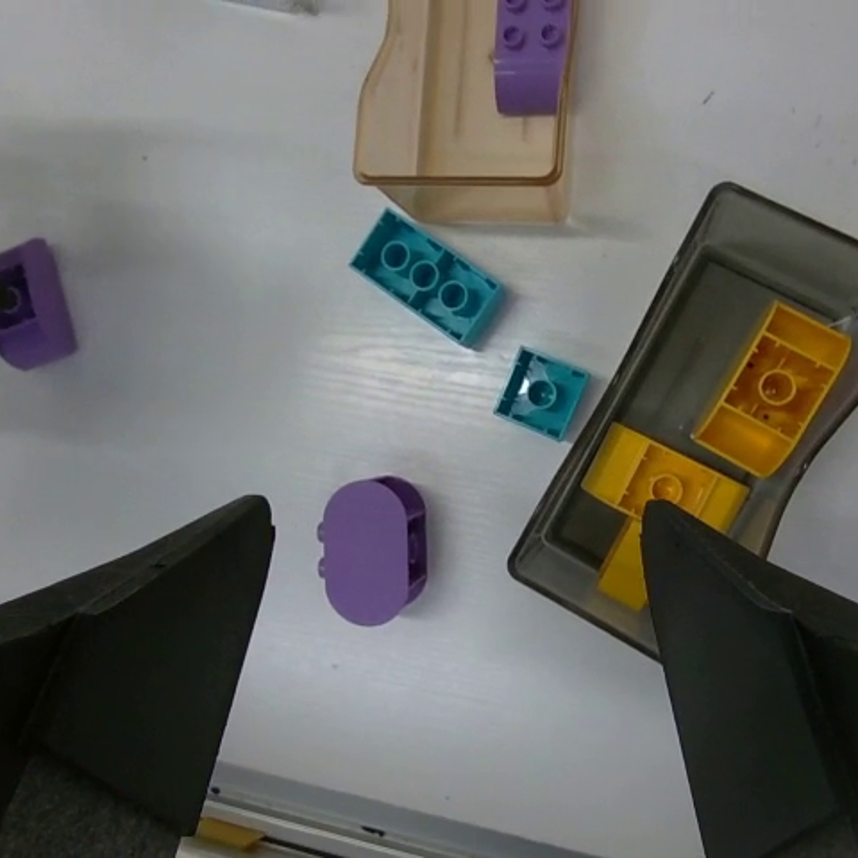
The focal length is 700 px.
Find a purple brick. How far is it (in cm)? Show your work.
Location: (533, 45)
Opposite edges: (494, 58), (565, 58)
Span in the image = 565 - 494 = 71 px
Actual span ≈ 3.0 cm
Distance from the camera = focal length · actual span / span in the image = 700 · 3.0 / 71 = 29.6 cm
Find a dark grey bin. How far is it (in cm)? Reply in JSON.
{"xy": [841, 242], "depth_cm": 23.3}
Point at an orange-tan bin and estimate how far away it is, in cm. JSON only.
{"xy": [447, 108], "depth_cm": 32.5}
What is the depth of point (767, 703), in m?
0.083
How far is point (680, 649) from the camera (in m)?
0.119
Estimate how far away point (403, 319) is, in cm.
32.9
